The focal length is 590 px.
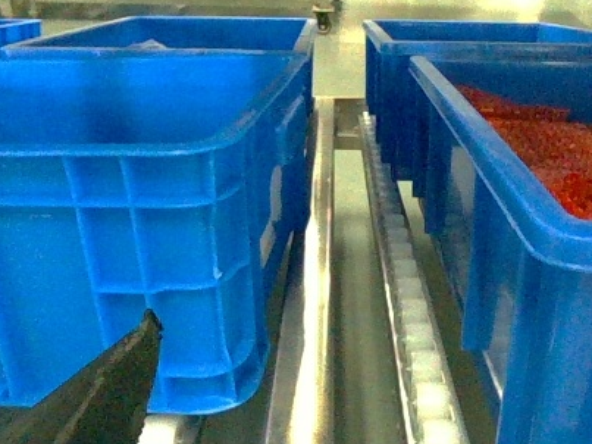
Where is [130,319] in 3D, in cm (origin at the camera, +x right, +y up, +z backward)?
(-8.9, -5.2, -32.5)

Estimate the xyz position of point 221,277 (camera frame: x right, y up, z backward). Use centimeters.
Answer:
(-3.9, -2.9, -31.6)

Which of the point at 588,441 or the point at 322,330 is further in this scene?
the point at 322,330

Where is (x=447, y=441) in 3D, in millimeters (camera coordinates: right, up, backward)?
(91, -132, -351)

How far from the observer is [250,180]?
0.330 meters

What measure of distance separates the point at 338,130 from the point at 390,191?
432mm

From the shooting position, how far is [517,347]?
28.2 centimetres

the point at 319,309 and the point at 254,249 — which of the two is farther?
the point at 319,309

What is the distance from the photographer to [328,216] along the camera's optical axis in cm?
64.3

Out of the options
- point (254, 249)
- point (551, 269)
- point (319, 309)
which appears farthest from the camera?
point (319, 309)

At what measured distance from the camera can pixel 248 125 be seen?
0.316m

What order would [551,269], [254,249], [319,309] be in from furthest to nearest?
[319,309] → [254,249] → [551,269]

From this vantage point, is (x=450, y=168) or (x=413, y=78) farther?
(x=413, y=78)

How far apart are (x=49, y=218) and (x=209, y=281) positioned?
0.281 feet

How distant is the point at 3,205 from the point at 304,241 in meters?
0.332

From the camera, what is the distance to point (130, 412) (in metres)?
0.093

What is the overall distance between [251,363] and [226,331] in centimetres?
3.8

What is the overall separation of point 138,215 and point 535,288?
193 millimetres

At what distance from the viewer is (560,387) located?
0.855 ft

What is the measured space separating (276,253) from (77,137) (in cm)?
30.7

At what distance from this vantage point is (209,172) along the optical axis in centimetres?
28.6

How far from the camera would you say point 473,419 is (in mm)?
403

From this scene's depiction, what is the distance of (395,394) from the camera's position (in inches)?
16.13
